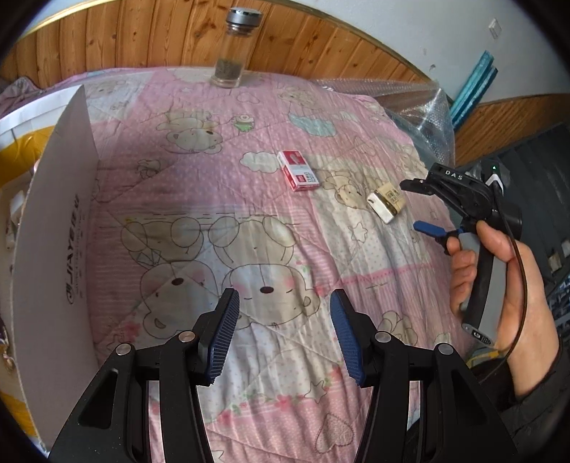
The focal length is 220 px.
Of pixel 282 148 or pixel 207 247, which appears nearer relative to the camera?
pixel 207 247

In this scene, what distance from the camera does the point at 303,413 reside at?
163 mm

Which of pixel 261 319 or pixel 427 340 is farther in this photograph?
pixel 427 340

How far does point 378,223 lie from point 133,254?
1.093 feet

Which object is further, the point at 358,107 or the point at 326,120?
the point at 358,107

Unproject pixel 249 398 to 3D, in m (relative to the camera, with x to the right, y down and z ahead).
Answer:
(-0.032, 0.149, 0.157)

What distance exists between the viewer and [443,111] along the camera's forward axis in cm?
62.3

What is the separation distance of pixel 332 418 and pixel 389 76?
2.903 ft

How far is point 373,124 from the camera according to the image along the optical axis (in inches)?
21.31

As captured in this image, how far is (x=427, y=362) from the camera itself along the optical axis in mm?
61

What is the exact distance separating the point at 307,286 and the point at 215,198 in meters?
0.144

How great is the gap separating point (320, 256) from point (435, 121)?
2.750ft

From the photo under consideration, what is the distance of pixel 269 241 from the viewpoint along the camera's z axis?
0.247 metres

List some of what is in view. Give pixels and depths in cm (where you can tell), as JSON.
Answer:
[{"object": "glass bottle", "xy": [232, 51]}, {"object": "pink quilt", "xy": [220, 199], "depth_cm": 24.9}, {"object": "white cardboard box", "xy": [57, 220]}]

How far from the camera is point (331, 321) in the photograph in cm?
22.3

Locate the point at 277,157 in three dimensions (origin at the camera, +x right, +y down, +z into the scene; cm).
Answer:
(-1.1, -11.0, 32.1)

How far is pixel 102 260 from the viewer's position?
0.167 meters

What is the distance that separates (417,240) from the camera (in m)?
0.352
